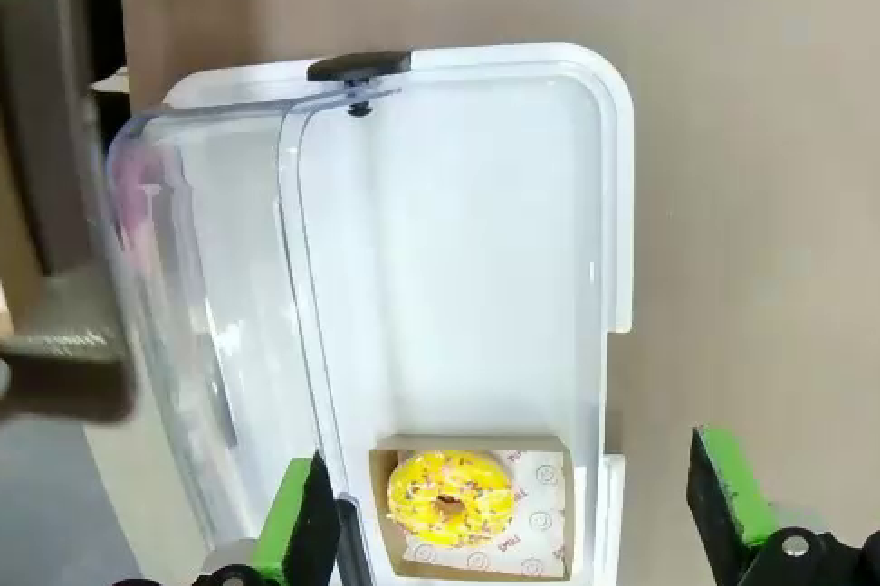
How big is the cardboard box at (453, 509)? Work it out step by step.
True size ≈ 14.8 cm
Edge pixels: (377, 509), (573, 509)
Apparent size = 573 − 377 = 196 px
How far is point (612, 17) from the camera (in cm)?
37.2
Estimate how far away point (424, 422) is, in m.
0.466
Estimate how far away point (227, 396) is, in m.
0.470
